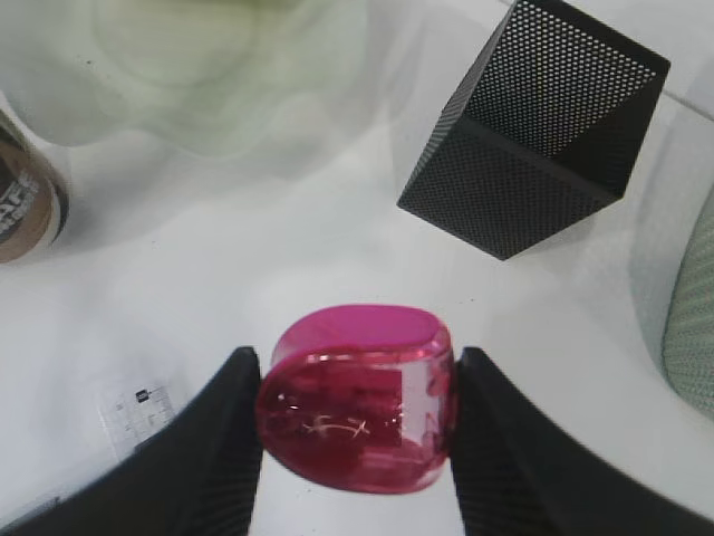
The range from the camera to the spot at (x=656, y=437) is 0.30m.
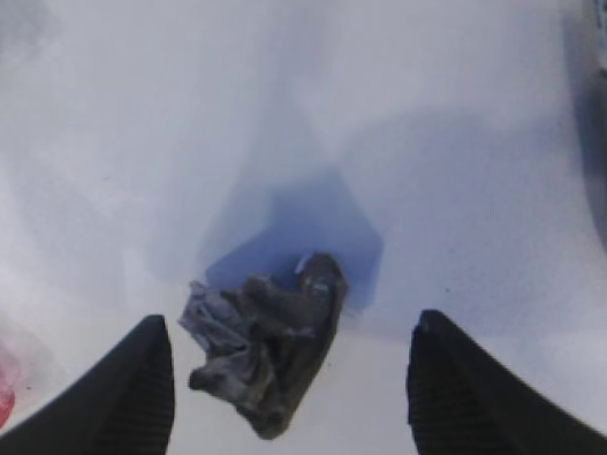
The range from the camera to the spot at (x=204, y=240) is 0.13m.
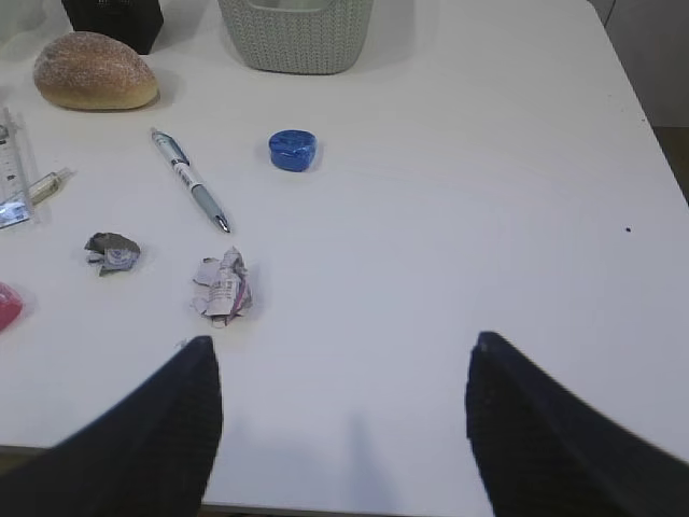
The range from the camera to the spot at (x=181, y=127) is 0.50m.
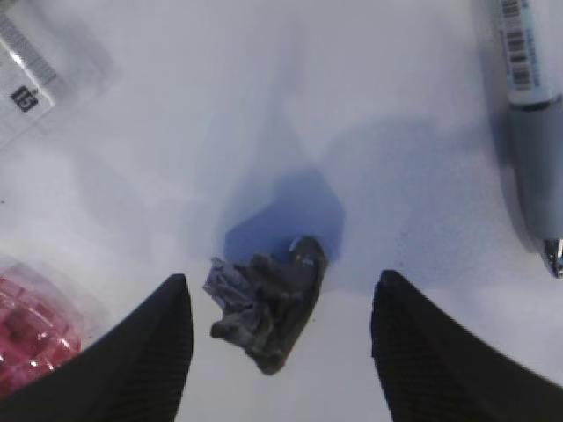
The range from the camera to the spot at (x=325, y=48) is 0.11m.
